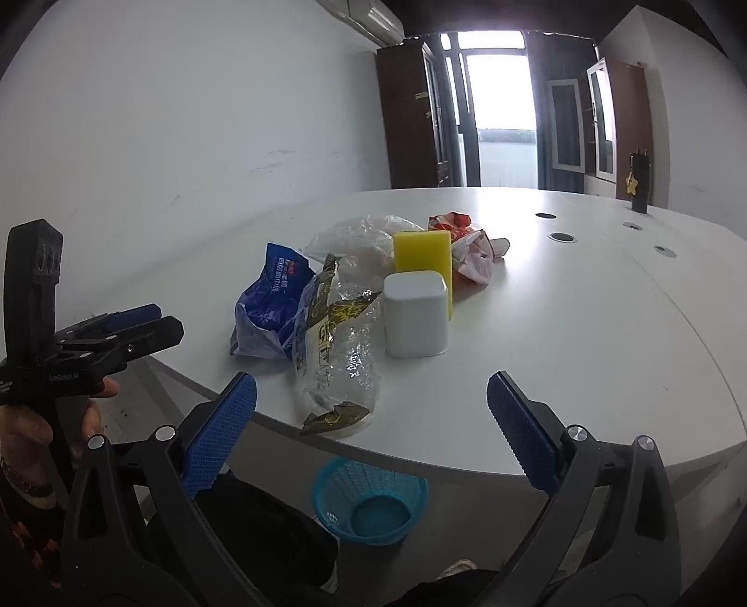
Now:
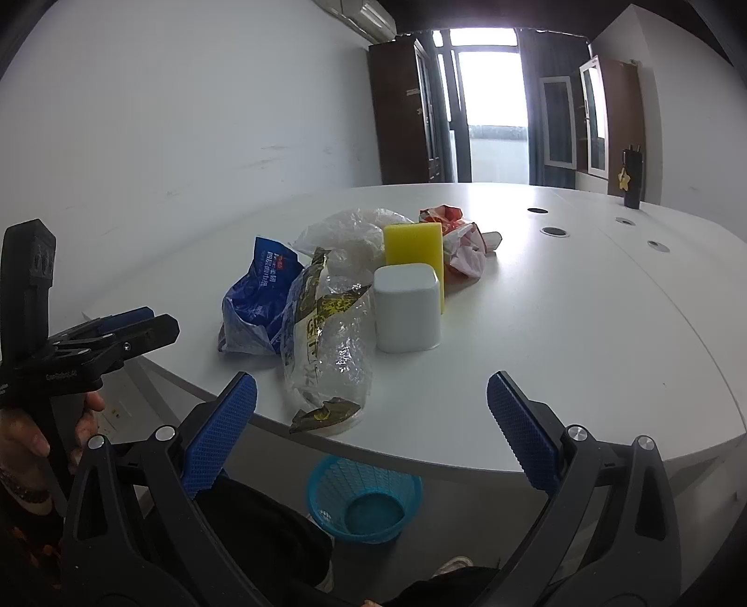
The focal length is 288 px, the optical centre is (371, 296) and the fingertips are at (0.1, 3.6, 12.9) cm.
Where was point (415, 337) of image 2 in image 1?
[424, 343]
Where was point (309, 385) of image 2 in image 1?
[320, 389]
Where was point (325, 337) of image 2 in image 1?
[336, 343]
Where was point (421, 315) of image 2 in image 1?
[429, 322]
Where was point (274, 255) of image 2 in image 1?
[285, 261]
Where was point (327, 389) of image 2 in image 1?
[338, 393]
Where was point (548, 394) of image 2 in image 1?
[550, 397]
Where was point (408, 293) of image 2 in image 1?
[417, 300]
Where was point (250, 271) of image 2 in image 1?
[262, 276]
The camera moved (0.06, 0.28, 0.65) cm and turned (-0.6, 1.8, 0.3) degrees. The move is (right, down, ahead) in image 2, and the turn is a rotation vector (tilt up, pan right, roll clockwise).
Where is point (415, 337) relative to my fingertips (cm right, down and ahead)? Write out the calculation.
Match in image 1: (424, 343)
Lens distortion: small
Corrected for the turn = (424, 343) rotated by (0.6, -1.8, -0.3) degrees = (415, 339)
Shift in y = 339 - 337 = 2 px, too small to triangulate
Depth ≈ 23.7 cm
Right of the camera = (x - centre x) · depth / focal length = (415 - 371) · 23.7 / 288 = 3.6 cm
Down from the camera = (y - centre y) · depth / focal length = (337 - 296) · 23.7 / 288 = 3.4 cm
Offset = (right, down, depth) - fingertips = (3.6, 3.4, 23.7) - (0.1, 3.6, 12.9) = (3.5, -0.2, 10.8) cm
Would closing now pinch that exact spot? no
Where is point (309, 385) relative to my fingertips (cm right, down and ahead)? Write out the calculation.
Match in image 1: (320, 389)
Lens distortion: small
Corrected for the turn = (320, 389) rotated by (0.6, -1.8, -0.3) degrees = (311, 387)
Shift in x = 311 - 309 = 2 px, too small to triangulate
Depth ≈ 18.6 cm
Right of the camera ≈ -4.2 cm
Down from the camera ≈ 6.0 cm
Offset = (right, down, depth) - fingertips = (-4.2, 6.0, 18.6) - (0.1, 3.6, 12.9) = (-4.3, 2.4, 5.7) cm
Would closing now pinch that exact spot? no
